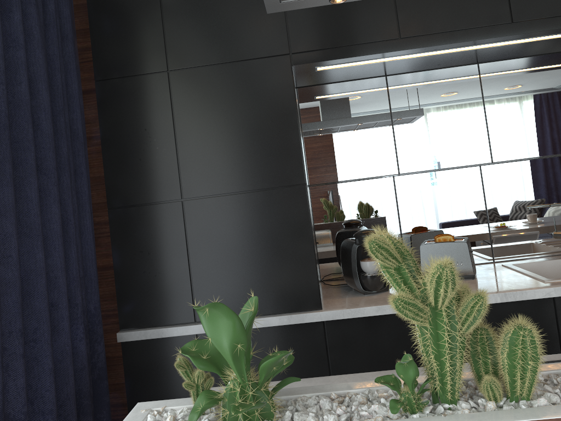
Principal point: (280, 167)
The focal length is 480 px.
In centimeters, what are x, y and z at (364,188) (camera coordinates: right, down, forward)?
(49, 13, 283)

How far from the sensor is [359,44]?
220 centimetres

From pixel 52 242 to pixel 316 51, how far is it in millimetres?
1357

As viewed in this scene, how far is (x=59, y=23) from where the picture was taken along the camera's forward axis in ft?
6.90

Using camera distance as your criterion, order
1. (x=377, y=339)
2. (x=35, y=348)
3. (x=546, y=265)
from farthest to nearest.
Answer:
1. (x=546, y=265)
2. (x=377, y=339)
3. (x=35, y=348)

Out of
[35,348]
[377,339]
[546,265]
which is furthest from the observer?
[546,265]

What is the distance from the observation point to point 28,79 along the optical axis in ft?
5.77

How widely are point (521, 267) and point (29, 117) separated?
2478 millimetres

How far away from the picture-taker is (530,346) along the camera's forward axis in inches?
26.2

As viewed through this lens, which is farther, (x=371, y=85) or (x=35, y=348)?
(x=371, y=85)

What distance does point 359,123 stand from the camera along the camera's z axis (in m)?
2.65

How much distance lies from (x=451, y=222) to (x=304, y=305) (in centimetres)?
112

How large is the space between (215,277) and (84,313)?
0.56 m

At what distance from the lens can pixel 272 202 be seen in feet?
7.18

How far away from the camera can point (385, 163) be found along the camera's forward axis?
8.63 ft

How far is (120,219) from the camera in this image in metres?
2.23

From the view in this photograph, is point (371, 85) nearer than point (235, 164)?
No

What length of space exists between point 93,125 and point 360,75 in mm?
1374

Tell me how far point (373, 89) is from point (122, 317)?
67.6 inches

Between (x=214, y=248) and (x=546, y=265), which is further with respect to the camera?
(x=546, y=265)

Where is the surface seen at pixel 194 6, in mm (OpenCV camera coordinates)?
(-402, -747, 2256)

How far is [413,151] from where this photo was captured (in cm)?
263

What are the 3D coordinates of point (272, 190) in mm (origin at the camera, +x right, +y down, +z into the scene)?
(-36, 105, 2190)
